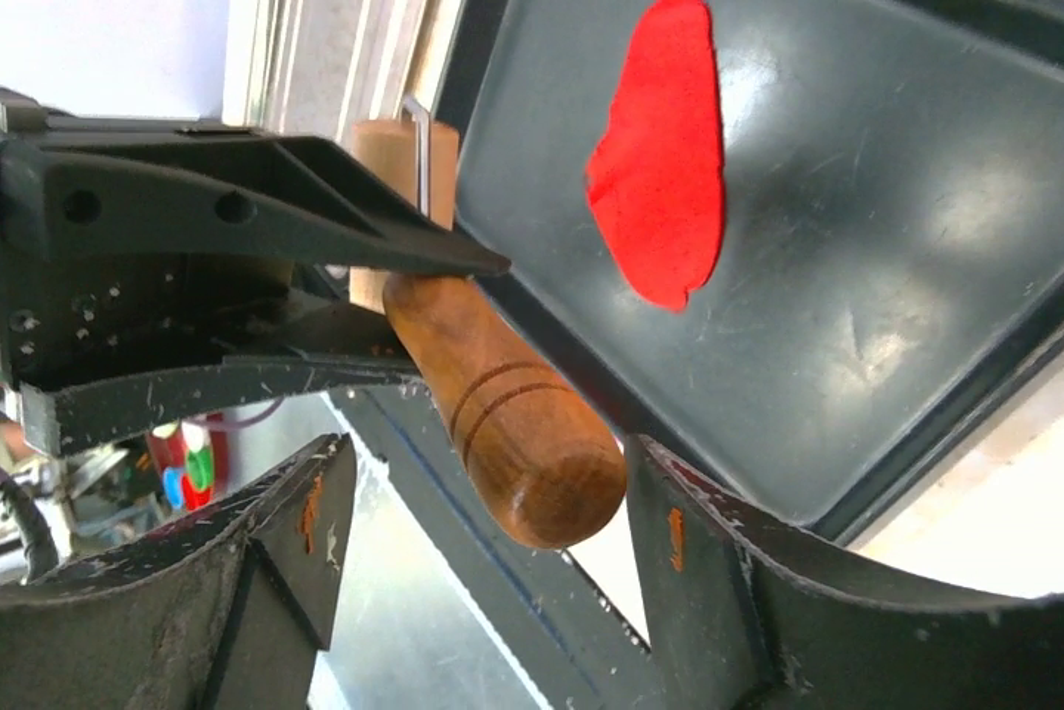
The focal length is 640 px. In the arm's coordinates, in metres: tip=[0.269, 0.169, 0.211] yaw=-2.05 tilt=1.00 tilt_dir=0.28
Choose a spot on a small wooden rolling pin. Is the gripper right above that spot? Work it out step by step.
Small wooden rolling pin: at (535, 443)
Where the gripper would land: (821, 342)
Error right in the image ≈ 0.027 m, after correcting for the viewing angle (in raw pixels, the point is left of the landing spot)
Error up in the image ≈ 0.012 m, after correcting for the viewing angle (in raw pixels, the point is below the landing spot)
Image right, in the arm's axes = (cos(yaw), sin(yaw)) = (cos(-2.05), sin(-2.05)) = (-0.461, -0.887)
Image up, in the arm's axes = (-sin(yaw), cos(yaw)) = (0.887, -0.461)
Move = error right × image right + error up × image up = 0.027 × (-0.461, -0.887) + 0.012 × (0.887, -0.461) = (-0.002, -0.029) m
Goal = tip + move = (0.269, 0.169) + (-0.002, -0.029) = (0.267, 0.140) m
Distance to move = √((-0.002)² + (-0.029)²) = 0.029 m
Lined up (within 0.02 m)? 0.029 ≥ 0.02, so no
